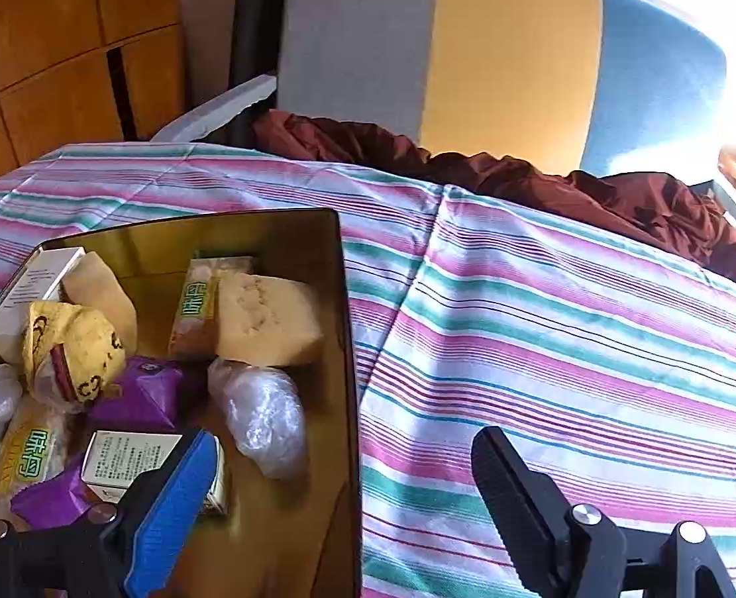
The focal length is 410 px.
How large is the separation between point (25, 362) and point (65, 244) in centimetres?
14.9

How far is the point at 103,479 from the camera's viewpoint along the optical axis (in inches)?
5.82

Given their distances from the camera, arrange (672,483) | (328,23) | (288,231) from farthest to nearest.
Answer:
(328,23) → (288,231) → (672,483)

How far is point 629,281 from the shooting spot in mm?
341

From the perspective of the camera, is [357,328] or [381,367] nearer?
[381,367]

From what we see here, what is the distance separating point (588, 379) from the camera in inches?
10.04

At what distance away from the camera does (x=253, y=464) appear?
0.202 meters

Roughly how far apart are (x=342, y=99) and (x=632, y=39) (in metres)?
0.718

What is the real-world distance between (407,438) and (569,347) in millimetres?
144

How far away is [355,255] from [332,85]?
0.738 m

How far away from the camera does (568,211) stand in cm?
42.0

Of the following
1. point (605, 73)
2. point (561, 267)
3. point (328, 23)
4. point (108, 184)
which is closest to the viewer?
point (561, 267)

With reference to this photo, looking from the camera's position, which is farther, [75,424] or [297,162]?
[297,162]

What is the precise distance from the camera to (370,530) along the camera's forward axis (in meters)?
0.179

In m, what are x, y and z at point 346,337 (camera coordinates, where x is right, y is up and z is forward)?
(-0.011, -0.019, 0.204)

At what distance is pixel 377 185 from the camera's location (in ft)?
1.410

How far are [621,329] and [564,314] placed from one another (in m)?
0.056

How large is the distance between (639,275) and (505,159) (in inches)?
7.79

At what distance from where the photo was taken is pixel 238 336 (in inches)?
7.86

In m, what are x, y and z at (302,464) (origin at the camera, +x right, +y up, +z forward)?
(-0.033, -0.084, 0.192)

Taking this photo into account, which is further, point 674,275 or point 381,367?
point 674,275

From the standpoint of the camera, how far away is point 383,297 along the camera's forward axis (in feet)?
0.978

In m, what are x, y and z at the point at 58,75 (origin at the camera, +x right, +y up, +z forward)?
(-0.768, 0.588, 0.690)
